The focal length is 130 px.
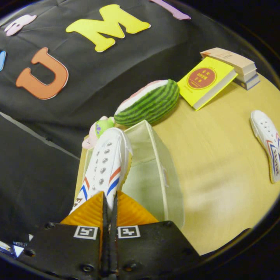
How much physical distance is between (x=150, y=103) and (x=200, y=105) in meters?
0.193

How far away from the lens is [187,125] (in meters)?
0.418

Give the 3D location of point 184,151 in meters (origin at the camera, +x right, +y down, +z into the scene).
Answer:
(0.140, 0.040, 0.366)

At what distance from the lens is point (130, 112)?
0.427 metres

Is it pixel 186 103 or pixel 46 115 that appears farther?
pixel 46 115

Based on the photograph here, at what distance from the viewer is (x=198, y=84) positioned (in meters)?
0.401

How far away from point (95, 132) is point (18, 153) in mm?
574

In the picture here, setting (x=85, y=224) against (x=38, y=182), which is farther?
(x=38, y=182)

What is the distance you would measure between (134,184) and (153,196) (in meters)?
0.079

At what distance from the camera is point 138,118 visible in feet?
1.456

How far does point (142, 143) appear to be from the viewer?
12.70 inches

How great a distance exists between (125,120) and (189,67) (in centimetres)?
56.8

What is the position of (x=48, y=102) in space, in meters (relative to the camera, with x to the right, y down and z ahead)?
(-0.519, -0.263, 0.557)

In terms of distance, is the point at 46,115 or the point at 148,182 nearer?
the point at 148,182

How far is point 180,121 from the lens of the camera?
17.66 inches

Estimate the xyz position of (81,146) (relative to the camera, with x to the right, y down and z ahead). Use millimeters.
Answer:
(-436, 52, 861)

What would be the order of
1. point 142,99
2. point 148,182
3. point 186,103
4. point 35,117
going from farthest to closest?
point 35,117 → point 186,103 → point 142,99 → point 148,182

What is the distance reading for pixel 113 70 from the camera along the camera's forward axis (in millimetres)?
536

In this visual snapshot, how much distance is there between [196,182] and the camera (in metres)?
0.292

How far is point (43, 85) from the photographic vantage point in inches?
18.64

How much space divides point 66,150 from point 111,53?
86.1 cm

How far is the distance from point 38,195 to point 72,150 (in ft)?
1.622

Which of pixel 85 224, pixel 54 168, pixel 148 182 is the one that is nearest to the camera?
pixel 85 224
